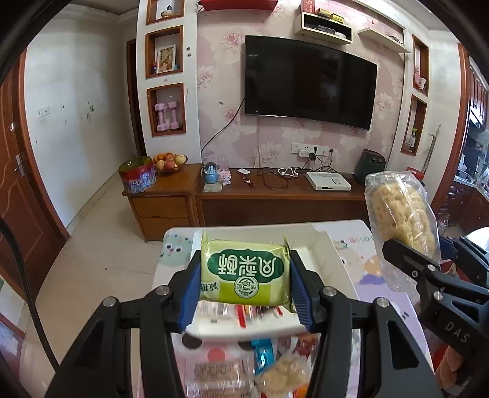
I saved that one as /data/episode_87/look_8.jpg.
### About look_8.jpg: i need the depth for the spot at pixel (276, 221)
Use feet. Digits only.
4.4

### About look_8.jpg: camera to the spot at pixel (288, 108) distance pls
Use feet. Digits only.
3.8

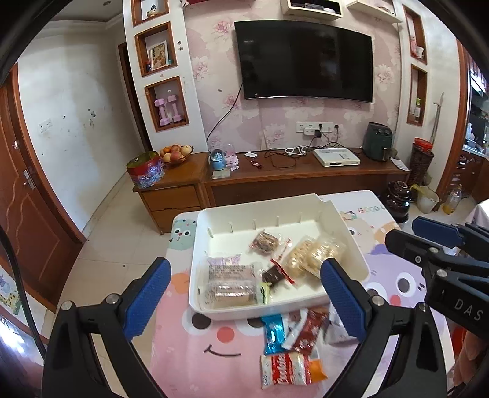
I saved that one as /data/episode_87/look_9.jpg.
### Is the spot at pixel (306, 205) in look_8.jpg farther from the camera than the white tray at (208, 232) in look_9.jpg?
yes

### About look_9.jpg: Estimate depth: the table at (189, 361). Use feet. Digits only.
0.8

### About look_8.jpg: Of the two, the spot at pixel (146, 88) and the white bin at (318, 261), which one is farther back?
spot at pixel (146, 88)

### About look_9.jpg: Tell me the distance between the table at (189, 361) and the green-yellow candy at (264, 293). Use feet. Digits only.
0.6

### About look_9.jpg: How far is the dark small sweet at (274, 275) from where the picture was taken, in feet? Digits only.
1.1

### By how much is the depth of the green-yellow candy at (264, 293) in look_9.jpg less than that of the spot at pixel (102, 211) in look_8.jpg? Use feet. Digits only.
4.2

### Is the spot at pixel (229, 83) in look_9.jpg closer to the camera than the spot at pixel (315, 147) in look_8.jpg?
yes

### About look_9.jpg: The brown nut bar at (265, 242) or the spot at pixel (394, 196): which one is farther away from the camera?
spot at pixel (394, 196)

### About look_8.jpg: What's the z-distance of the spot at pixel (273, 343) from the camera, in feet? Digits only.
0.9

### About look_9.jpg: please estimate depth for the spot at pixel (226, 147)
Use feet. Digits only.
4.3

